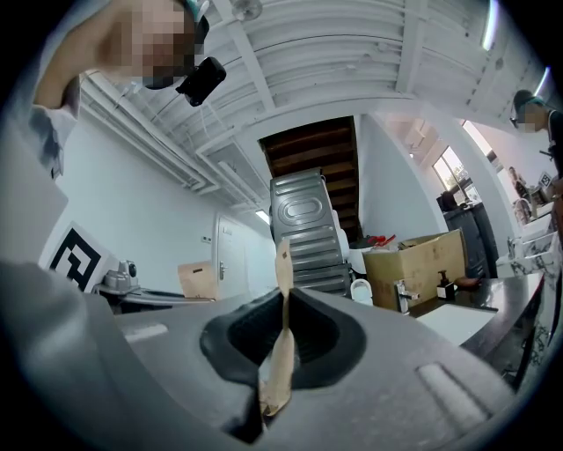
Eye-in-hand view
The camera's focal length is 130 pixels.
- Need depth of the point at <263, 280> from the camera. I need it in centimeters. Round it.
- 372 centimetres from the camera.
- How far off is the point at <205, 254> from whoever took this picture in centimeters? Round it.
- It's roughly 204 centimetres from the lens.
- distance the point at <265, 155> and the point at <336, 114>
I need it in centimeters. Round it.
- Around 105 centimetres, point to point.
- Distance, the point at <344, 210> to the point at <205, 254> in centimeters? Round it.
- approx 261 centimetres
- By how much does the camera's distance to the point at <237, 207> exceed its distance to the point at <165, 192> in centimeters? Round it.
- 141 centimetres.
